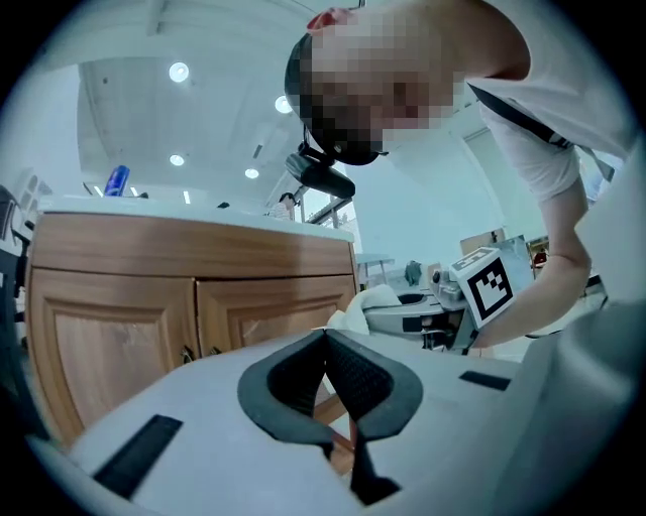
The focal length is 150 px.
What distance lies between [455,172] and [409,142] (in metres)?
1.091

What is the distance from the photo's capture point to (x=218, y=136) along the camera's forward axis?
3.708 m

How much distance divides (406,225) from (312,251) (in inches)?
105.51

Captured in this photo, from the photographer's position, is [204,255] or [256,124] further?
[256,124]

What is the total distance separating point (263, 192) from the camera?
21.372 feet

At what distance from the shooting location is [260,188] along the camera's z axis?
6.339 meters

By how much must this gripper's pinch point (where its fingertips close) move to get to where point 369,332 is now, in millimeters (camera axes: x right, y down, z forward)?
(54, 47, 77)

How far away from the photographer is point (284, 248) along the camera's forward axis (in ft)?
0.797

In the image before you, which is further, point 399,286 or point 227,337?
point 399,286

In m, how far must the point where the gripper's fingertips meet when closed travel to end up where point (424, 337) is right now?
0.140

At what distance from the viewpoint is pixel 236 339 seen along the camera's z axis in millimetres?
171

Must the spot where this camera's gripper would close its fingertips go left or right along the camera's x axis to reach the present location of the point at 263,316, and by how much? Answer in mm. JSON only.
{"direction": "left", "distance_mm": 93}

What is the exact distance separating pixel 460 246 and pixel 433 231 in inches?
18.80

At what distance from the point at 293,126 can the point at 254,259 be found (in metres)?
5.546

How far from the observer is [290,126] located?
3.850 meters

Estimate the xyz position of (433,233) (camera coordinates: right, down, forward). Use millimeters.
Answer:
(1730, -375, 2084)

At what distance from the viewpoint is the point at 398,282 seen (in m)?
2.320

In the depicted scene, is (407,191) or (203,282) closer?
(203,282)

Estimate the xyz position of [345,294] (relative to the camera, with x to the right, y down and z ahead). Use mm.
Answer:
(46, 77, 302)

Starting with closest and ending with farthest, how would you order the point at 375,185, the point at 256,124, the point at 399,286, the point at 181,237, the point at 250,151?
1. the point at 181,237
2. the point at 399,286
3. the point at 375,185
4. the point at 256,124
5. the point at 250,151

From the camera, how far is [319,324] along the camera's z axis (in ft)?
0.844

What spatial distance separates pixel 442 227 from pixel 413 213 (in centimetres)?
55.4

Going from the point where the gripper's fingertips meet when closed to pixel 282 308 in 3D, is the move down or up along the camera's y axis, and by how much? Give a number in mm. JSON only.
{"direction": "down", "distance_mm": 25}

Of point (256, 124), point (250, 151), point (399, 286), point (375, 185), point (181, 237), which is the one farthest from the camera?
point (250, 151)

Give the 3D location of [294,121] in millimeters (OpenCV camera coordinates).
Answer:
(-881, -4144, 3704)

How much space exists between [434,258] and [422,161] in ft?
5.579

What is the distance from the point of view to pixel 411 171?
2325 millimetres
